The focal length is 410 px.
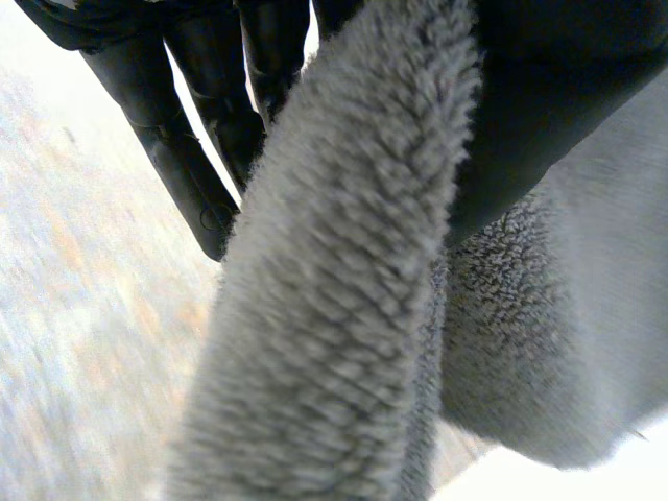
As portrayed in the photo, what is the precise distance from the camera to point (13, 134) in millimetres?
607

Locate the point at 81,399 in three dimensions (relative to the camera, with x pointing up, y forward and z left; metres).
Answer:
(-0.195, 0.545, 0.340)

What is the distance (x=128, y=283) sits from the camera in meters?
0.584

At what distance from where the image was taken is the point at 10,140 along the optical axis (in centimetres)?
60.5

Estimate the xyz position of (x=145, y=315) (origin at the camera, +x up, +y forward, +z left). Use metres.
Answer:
(-0.087, 0.578, 0.268)

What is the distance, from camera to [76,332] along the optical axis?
0.561 meters

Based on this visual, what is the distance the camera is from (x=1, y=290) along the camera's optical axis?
56.1 cm

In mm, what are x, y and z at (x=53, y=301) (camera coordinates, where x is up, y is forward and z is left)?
(-66, 566, 392)

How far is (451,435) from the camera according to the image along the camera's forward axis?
59.6 centimetres

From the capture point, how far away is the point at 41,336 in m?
0.555

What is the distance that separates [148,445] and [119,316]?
0.179 m

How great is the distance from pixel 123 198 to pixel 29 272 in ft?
0.531

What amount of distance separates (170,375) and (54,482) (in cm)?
18.7

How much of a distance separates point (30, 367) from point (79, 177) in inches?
10.83

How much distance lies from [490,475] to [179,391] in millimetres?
445

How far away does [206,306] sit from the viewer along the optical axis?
59.2 centimetres

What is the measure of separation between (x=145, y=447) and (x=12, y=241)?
0.345m

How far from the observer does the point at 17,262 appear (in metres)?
0.570
